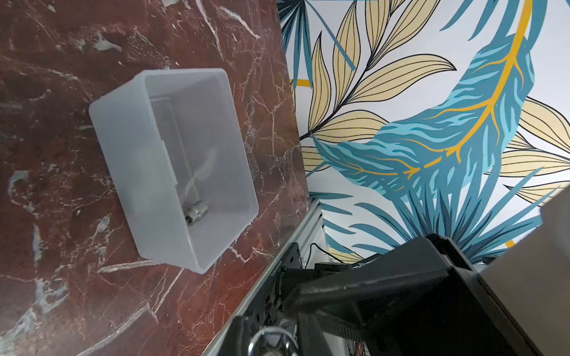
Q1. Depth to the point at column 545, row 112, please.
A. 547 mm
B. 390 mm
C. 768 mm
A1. A.

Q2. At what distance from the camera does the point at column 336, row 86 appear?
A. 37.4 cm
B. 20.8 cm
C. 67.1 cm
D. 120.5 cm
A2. C.

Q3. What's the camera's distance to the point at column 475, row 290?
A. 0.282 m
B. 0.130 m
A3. B.

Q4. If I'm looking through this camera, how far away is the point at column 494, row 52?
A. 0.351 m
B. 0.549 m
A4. B.

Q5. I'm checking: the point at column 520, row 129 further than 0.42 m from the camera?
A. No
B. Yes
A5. B.

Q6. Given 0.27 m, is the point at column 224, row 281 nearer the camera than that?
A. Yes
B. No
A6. B.

